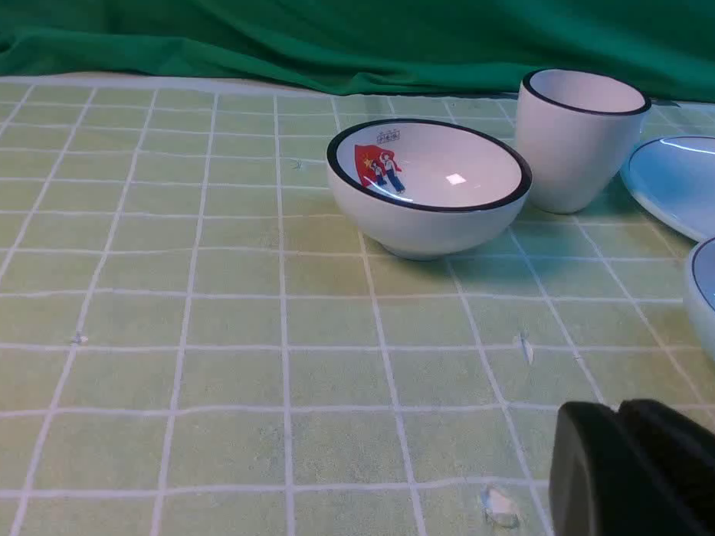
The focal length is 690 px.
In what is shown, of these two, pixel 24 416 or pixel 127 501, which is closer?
pixel 127 501

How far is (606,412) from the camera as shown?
0.110 metres

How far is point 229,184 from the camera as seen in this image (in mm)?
445

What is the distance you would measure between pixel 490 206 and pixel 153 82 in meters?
0.353

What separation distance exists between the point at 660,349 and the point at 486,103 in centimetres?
31.0

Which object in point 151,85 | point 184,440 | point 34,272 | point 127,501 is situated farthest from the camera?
point 151,85

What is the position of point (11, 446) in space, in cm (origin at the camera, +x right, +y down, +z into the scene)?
(-13.1, 6.8, 26.1)

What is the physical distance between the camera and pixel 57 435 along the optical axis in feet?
0.879

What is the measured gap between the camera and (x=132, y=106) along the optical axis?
1.751 ft

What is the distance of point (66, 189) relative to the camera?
420 millimetres

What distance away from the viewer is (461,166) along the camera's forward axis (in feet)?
1.373

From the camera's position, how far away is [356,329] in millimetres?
335

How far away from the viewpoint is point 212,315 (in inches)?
13.16

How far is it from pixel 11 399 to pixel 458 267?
23.1 cm

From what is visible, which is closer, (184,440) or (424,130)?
(184,440)

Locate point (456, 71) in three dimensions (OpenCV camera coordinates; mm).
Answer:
(86, -171, 607)

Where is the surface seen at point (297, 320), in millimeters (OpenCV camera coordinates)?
(-29, 26, 338)

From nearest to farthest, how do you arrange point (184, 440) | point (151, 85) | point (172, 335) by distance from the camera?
1. point (184, 440)
2. point (172, 335)
3. point (151, 85)

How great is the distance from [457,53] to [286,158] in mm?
222

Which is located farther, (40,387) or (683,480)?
(40,387)

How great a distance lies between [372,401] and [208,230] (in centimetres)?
15.7

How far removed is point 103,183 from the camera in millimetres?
431

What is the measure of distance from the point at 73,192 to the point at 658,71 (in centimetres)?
50.5
